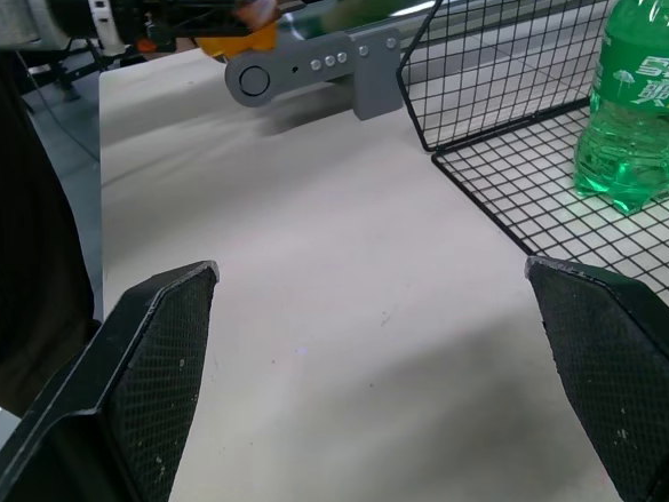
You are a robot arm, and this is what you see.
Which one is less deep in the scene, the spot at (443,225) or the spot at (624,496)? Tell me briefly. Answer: The spot at (624,496), I think.
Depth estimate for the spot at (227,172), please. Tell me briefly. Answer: Maybe 34.3 centimetres.
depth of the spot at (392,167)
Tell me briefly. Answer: Estimated at 32.3 centimetres.
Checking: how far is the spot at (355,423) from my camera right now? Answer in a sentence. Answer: It's 19.1 centimetres away.
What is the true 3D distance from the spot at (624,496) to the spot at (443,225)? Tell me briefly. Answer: Best guess: 21.4 centimetres.
